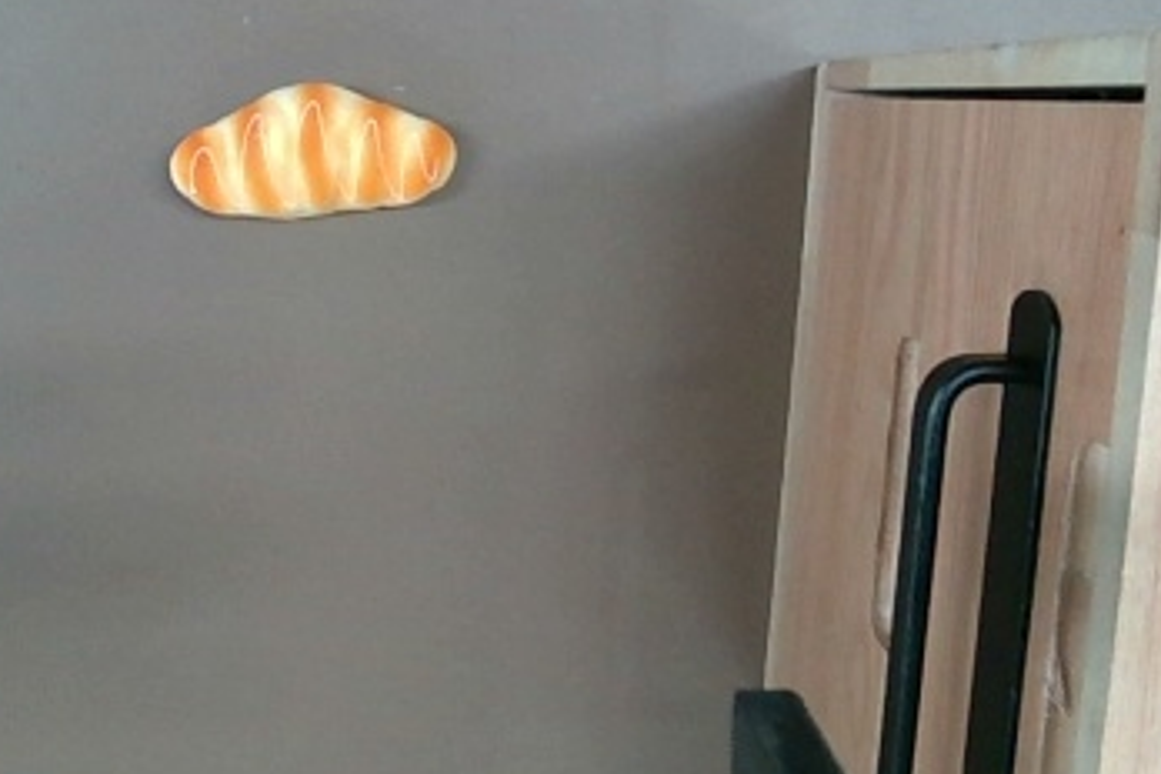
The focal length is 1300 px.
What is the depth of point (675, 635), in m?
0.66
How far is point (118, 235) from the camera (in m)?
0.65
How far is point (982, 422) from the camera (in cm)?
42.7
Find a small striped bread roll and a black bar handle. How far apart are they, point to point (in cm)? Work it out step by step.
Small striped bread roll: at (315, 148), depth ~ 60.6 cm
Black bar handle: at (1009, 555), depth ~ 39.5 cm
Offset in the image plane ~ 27.2 cm
Depth offset = 60.6 - 39.5 = 21.1 cm
Distance = sqrt(offset in the image plane**2 + depth offset**2) = sqrt(27.2**2 + 21.1**2) = 34.4 cm
